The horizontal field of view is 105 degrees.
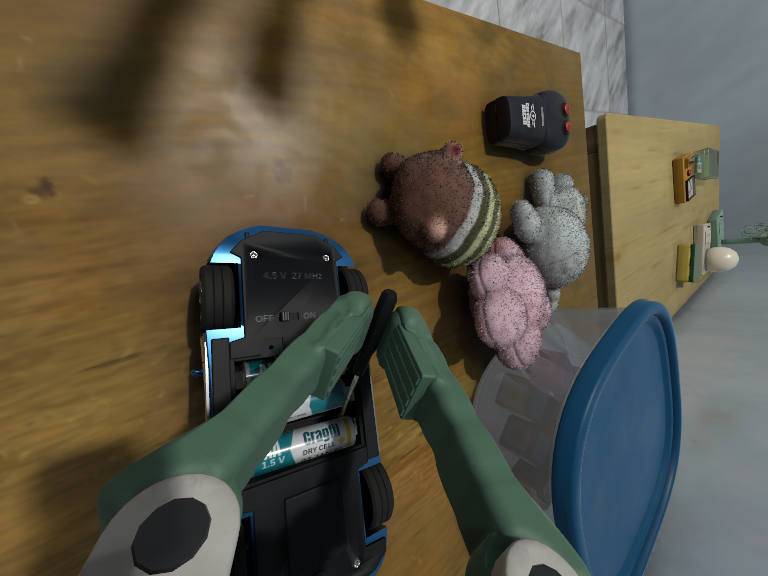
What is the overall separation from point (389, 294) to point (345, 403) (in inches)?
2.64

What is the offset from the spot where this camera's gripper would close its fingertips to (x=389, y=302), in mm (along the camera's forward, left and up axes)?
(-15, -6, 11)

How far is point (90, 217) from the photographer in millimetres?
127

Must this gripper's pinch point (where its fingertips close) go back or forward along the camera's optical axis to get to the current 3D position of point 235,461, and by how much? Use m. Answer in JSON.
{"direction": "back", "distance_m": 0.077}

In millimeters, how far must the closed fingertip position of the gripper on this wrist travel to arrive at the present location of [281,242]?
62

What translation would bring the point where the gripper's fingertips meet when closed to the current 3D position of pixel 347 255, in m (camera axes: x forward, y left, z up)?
(0.032, 0.017, 0.036)

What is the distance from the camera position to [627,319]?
0.773 feet

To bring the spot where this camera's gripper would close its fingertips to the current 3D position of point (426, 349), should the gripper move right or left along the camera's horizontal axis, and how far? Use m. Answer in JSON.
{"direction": "right", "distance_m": 0.020}

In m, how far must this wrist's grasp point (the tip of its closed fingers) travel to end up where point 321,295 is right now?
0.035

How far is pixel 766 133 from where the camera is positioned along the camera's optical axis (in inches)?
45.56

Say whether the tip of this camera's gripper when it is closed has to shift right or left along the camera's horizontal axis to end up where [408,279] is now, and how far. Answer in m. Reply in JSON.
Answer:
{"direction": "right", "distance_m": 0.023}

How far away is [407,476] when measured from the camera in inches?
9.16

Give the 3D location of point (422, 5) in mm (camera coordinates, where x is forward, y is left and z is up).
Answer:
(221, -29, 213)

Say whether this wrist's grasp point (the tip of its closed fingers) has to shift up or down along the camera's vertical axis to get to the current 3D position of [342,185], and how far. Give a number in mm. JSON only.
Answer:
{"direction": "up", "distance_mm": 84}

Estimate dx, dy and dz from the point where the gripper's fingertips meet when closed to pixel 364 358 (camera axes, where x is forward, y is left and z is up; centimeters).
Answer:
(-0.1, 0.5, -1.5)

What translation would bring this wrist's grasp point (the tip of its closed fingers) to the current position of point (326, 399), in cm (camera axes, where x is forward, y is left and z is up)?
(1.0, 2.4, -3.8)

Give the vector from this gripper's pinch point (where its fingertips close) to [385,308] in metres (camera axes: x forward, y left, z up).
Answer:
(-0.014, -0.005, 0.009)

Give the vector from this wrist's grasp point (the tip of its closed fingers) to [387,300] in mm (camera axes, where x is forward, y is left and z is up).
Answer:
(-15, -5, 12)
